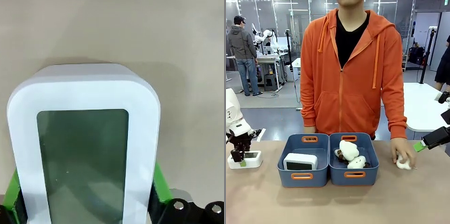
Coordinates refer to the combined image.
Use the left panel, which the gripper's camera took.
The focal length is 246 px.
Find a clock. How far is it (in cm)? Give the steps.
Position in the image: (83, 157)
Opposite edges: (15, 162), (154, 159)
Size in the image = sqrt((154 - 15)^2 + (162 - 159)^2) = 139 px
True size: about 6.7 cm
Depth = focal length * true size / size in the image = 246 * 6.7 / 139 = 11.9 cm
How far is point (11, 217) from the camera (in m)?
0.101
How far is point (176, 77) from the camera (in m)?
0.147
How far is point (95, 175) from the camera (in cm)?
11.6
